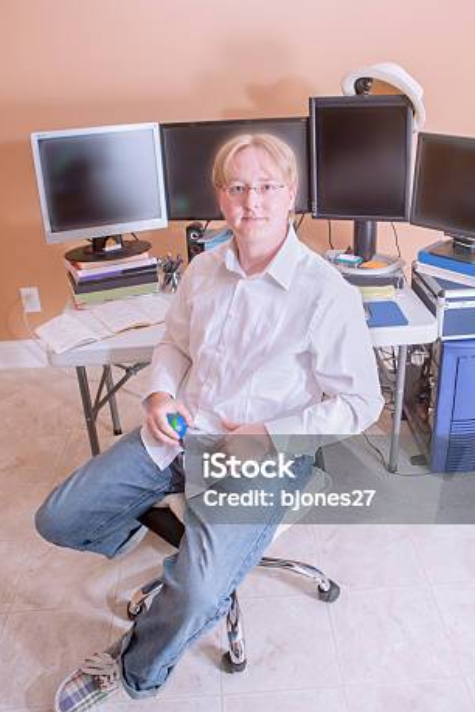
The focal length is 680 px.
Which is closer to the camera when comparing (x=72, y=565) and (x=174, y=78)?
(x=72, y=565)

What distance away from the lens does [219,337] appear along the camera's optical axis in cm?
165

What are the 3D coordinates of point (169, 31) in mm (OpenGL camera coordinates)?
(-254, 1217, -2482)

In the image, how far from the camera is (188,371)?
1.79 m

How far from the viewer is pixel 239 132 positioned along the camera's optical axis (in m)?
2.21

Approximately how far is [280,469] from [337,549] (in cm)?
62

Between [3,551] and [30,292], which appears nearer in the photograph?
[3,551]

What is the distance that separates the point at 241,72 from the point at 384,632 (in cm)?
200

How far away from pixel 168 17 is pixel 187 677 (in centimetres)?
218

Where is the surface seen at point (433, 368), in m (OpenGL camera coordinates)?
(0.65, -0.04, -2.22)

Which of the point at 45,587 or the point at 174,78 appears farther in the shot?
the point at 174,78

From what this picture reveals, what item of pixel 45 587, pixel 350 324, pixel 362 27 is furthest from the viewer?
pixel 362 27

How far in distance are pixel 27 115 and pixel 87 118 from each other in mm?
230

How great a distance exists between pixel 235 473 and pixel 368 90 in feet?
4.46

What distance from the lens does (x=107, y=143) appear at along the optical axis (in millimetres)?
2172

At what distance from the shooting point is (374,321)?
1959 mm

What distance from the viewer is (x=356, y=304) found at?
1.55 meters

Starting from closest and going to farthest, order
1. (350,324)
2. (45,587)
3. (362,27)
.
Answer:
1. (350,324)
2. (45,587)
3. (362,27)

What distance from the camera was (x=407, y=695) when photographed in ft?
5.30

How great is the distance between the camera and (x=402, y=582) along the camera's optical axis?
1.91 m

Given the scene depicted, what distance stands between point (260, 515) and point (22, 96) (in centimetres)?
193

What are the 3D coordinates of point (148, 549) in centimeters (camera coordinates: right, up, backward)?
(-27, -58, -207)

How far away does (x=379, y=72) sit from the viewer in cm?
204
